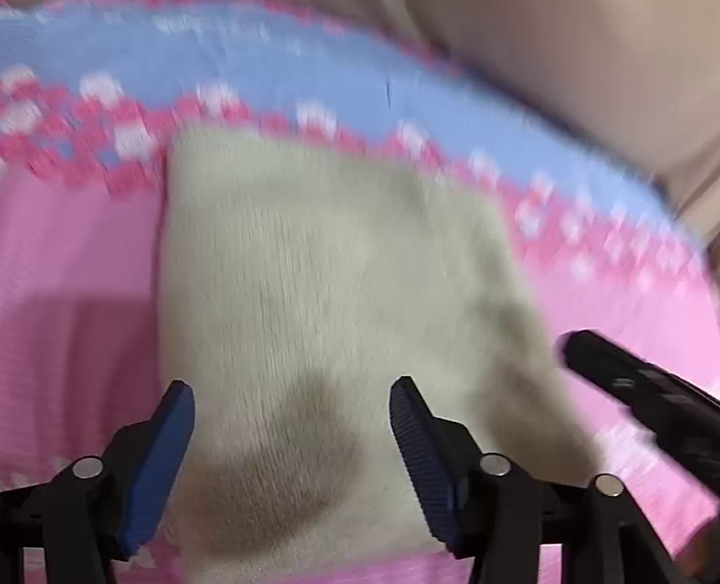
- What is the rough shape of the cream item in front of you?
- It is roughly a four-sided shape that gets wider toward the bottom.
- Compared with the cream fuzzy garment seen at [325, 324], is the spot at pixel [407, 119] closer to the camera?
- No
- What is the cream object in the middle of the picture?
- A piece of soft cloth
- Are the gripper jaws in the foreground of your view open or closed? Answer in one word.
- Open
